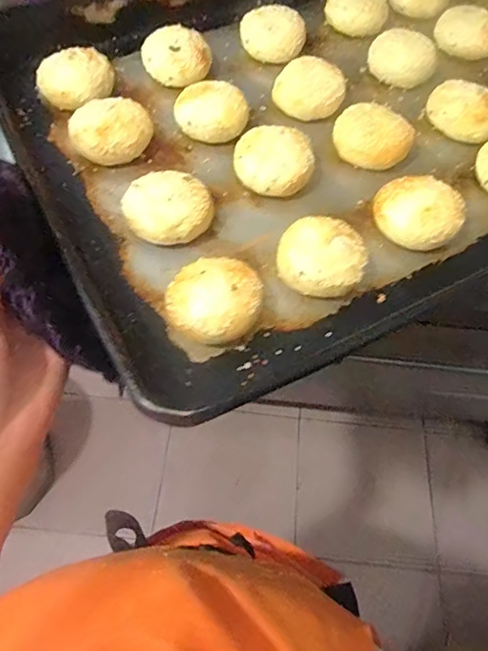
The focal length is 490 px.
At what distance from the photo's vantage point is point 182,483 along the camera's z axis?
1513 millimetres

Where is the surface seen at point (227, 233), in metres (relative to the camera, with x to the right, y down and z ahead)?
(-0.012, -0.069, 0.366)

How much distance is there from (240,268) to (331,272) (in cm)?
5.9

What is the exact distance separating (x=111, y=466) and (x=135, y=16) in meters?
1.316

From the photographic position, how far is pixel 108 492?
1488mm

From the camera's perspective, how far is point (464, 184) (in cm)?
40.0

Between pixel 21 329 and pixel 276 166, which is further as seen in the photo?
pixel 276 166

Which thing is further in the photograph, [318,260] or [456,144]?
[456,144]

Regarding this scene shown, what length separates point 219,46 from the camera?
475mm

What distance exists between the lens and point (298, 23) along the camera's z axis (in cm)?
46.0

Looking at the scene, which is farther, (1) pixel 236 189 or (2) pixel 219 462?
(2) pixel 219 462

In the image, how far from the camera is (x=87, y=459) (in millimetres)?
1519

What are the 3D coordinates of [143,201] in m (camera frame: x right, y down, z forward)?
(-0.071, -0.087, 0.342)

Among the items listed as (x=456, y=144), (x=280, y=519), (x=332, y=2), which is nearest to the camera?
(x=456, y=144)

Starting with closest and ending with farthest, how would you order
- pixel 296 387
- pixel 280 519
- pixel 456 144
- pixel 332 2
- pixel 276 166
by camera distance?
pixel 276 166, pixel 456 144, pixel 332 2, pixel 280 519, pixel 296 387

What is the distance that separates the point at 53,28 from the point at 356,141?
0.291 meters

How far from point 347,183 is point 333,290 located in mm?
121

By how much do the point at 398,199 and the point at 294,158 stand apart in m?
0.083

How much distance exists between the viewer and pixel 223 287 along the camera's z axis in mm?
305

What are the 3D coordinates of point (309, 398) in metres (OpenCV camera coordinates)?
(0.218, 0.240, 1.621)

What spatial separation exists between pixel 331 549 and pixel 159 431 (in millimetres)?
618

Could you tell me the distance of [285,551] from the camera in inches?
20.89

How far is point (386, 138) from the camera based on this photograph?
1.255 feet
